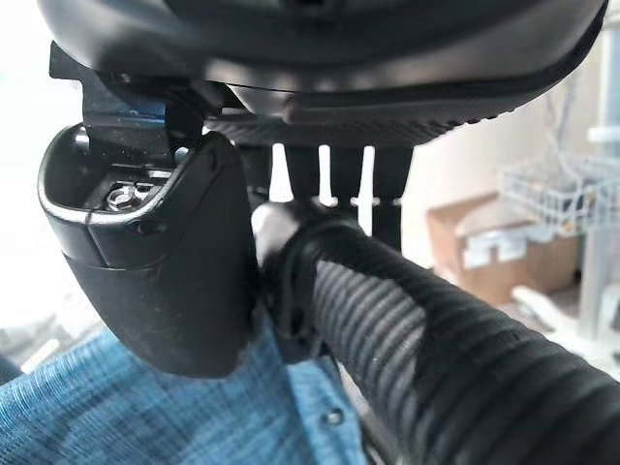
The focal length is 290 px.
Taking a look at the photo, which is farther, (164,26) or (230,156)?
(230,156)

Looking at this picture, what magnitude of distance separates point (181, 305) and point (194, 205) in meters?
0.024

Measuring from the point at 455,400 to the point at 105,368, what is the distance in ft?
0.345

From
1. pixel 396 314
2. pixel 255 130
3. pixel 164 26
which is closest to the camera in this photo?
pixel 164 26

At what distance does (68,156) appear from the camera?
0.197 ft

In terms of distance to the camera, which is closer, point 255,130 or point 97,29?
point 97,29

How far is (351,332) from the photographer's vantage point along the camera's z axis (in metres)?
0.066

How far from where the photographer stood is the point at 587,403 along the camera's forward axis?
0.159 feet

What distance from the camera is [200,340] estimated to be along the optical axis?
7.3 centimetres

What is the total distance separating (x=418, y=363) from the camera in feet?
0.177

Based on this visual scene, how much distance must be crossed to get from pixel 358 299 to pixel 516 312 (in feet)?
4.007

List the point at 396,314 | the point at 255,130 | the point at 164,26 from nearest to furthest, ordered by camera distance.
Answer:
the point at 164,26, the point at 396,314, the point at 255,130

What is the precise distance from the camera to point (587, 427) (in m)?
0.044

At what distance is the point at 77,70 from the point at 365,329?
0.077 m

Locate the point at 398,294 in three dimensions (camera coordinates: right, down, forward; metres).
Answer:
(0.020, 0.012, 0.065)

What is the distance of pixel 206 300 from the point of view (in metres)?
0.069

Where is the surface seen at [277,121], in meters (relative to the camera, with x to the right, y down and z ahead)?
(-0.008, -0.033, 0.080)

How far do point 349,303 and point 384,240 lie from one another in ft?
0.235

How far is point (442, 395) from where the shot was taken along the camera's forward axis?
49mm

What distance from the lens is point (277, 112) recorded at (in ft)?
0.204

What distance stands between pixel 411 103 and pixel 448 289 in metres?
0.041

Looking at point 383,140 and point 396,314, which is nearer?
point 396,314

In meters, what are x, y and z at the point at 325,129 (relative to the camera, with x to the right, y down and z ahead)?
(0.005, -0.032, 0.082)
